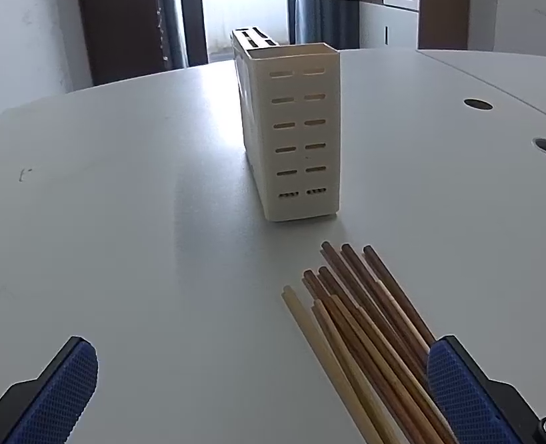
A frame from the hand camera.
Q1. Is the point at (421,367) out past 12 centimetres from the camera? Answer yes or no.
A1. Yes

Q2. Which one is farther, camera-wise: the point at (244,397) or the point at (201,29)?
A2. The point at (201,29)

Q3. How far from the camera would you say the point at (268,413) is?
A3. Roughly 23.4 centimetres

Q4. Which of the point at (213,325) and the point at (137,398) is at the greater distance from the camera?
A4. The point at (213,325)

